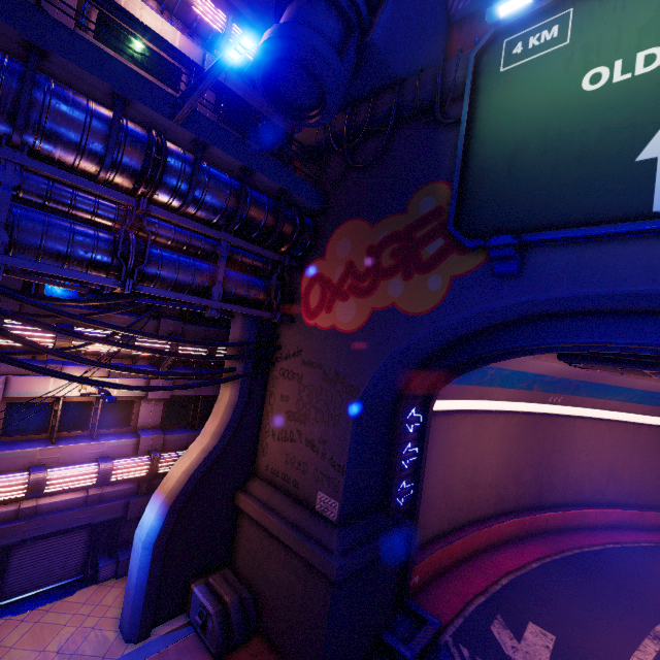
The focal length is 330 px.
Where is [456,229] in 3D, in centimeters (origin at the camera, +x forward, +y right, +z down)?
(820, 314, -250)

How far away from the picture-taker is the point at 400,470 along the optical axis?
1280 centimetres

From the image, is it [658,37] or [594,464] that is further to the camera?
[594,464]

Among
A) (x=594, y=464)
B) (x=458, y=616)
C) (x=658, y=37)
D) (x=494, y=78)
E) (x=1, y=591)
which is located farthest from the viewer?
(x=594, y=464)

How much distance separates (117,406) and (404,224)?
41.7 ft

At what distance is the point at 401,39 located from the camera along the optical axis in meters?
10.2

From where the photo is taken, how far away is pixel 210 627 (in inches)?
404

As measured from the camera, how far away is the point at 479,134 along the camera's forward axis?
326 inches

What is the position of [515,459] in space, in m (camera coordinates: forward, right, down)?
(21.08, 11.82, 8.27)

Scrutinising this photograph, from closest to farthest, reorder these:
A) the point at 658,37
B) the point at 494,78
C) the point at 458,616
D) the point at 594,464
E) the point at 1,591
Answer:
the point at 658,37, the point at 494,78, the point at 1,591, the point at 458,616, the point at 594,464

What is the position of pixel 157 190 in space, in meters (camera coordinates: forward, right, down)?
(8.88, -4.65, -3.76)

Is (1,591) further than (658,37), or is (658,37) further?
(1,591)

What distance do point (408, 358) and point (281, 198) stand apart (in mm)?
6939

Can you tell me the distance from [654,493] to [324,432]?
30.8 meters

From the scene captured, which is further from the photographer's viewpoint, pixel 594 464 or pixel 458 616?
pixel 594 464

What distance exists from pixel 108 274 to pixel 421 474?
43.0 ft

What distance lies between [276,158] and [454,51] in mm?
9159

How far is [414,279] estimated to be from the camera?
9680mm

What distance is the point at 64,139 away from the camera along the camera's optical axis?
287 inches

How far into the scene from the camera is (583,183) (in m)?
6.68

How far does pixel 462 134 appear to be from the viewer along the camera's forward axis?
8422 millimetres

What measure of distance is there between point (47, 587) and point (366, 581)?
1126cm

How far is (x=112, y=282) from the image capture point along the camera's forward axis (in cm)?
839
